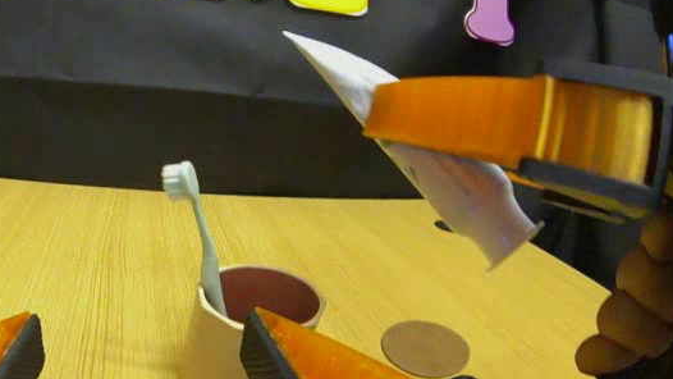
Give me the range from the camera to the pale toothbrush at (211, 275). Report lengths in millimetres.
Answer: 216 millimetres
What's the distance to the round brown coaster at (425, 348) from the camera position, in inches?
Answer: 14.0 inches
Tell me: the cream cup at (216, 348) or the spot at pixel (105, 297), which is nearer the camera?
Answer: the cream cup at (216, 348)
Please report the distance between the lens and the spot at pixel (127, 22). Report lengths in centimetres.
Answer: 47.7 centimetres
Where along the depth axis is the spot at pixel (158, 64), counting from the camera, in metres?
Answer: 0.511 metres
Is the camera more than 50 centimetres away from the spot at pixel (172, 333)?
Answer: no
